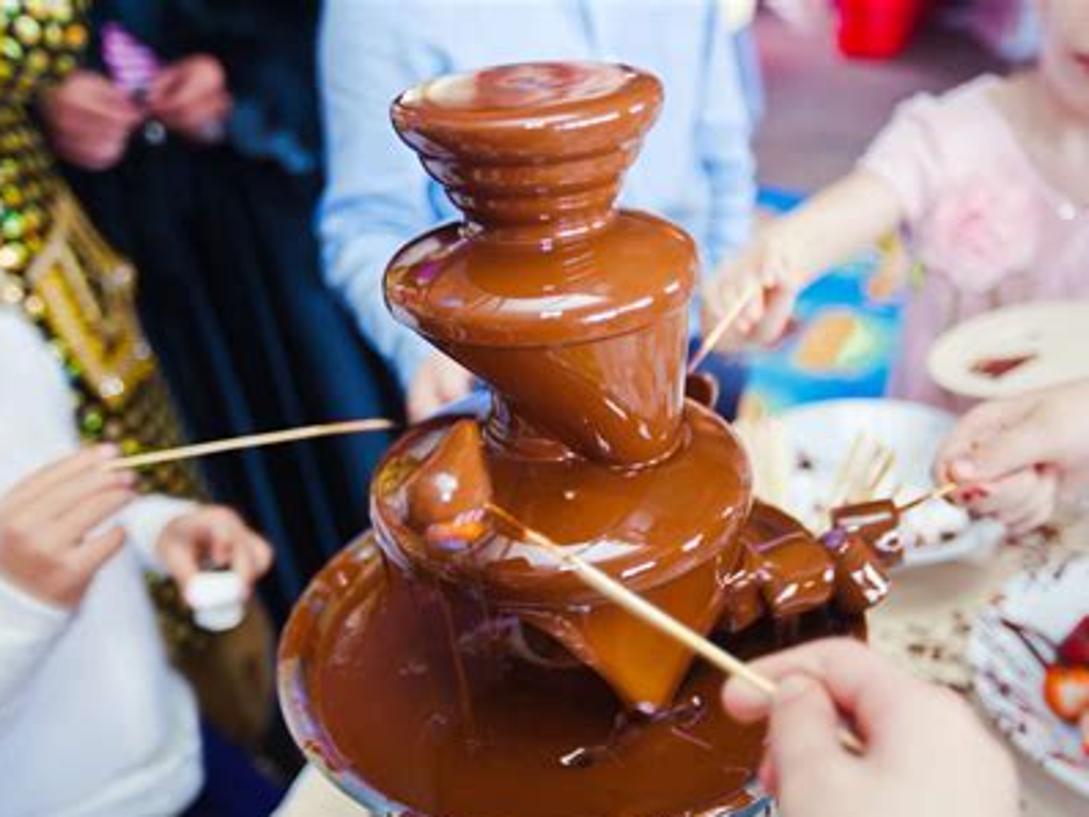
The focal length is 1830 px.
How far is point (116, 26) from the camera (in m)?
1.677
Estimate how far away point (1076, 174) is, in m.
1.484
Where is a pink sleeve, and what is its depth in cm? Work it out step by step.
Position in the image: (909, 154)
Endpoints: (906, 220), (912, 97)
Size in the image = sqrt((912 - 906)^2 + (220 - 97)^2) = 123 px
Actual size ≈ 10.4 cm
Depth = focal length * actual size / size in the image = 1830 * 10.4 / 123 = 154.7 cm
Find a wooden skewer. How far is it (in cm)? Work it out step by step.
Position in the image: (656, 618)
Endpoints: (486, 505), (862, 752)
Size in the image = sqrt((862 - 486)^2 + (752 - 505)^2) = 450 px
Actual size ≈ 20.6 cm
Depth = focal length * actual size / size in the image = 1830 * 20.6 / 450 = 83.8 cm
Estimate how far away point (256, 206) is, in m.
1.847
